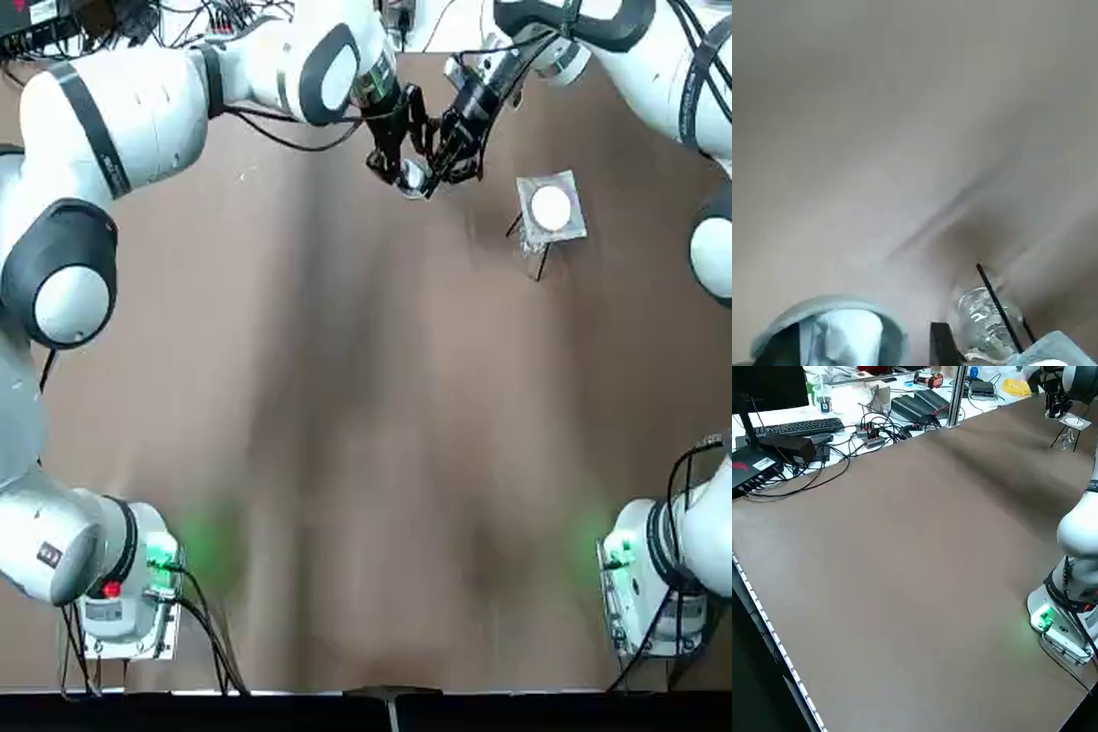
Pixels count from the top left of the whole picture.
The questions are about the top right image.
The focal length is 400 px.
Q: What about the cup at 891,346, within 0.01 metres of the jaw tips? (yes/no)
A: No
